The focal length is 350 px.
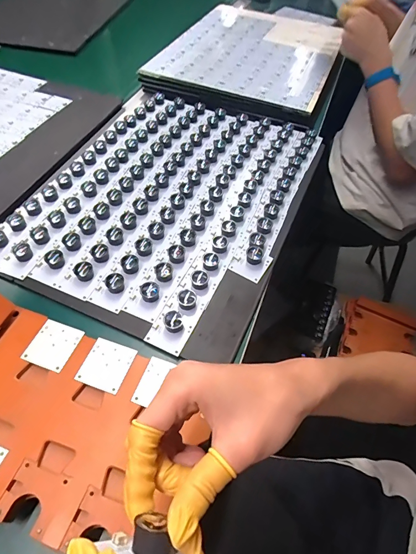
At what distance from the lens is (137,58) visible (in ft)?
4.70

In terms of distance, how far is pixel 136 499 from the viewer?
0.19 meters

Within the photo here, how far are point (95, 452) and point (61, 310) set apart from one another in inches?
7.06

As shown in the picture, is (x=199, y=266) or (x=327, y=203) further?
(x=327, y=203)

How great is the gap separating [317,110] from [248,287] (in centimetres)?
45.9

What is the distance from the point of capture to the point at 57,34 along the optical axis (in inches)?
50.60

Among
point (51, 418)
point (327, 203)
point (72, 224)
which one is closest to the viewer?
point (51, 418)

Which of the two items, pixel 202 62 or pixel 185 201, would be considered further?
pixel 202 62

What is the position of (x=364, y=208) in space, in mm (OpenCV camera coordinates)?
(365, -161, 815)

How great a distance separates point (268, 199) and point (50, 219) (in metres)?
0.32

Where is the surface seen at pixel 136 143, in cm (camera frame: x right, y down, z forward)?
(-12.3, -23.2, 60.6)

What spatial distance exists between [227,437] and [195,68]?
749mm

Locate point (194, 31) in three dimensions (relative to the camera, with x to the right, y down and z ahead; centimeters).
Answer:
(-3.3, -60.5, 86.0)

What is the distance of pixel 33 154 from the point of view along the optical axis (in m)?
0.57

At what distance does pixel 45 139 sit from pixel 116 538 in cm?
59.5

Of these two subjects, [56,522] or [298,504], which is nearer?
[56,522]

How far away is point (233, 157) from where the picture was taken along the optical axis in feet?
1.95

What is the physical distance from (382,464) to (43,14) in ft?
5.36

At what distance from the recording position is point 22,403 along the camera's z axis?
320 millimetres

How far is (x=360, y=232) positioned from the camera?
0.89 meters

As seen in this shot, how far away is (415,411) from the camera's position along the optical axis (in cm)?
36.8

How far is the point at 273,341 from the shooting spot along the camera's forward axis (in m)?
0.97

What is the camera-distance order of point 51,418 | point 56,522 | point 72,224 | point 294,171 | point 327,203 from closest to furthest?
1. point 56,522
2. point 51,418
3. point 72,224
4. point 294,171
5. point 327,203
